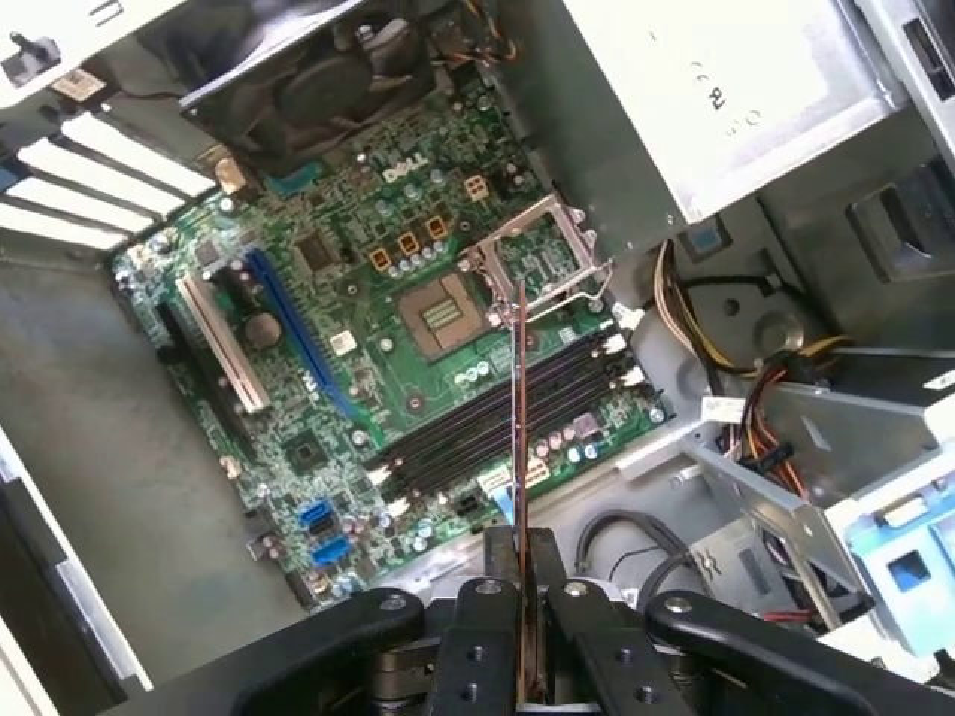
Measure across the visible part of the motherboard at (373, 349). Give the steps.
Actual span ≈ 24.9 cm
Edge pixels: (207, 433), (593, 240)
Apparent span = √((593 − 207)² + (433 − 240)²) = 432 px
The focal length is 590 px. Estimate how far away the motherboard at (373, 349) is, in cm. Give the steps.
Distance from the camera = focal length × actual span / apparent span = 590 × 24.9 / 432 = 34.0 cm
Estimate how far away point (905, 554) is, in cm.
18.8
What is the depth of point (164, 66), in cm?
20.7
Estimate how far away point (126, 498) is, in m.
0.270
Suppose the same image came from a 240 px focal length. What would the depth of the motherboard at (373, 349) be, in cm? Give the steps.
Distance from the camera = focal length × actual span / apparent span = 240 × 24.9 / 432 = 13.8 cm
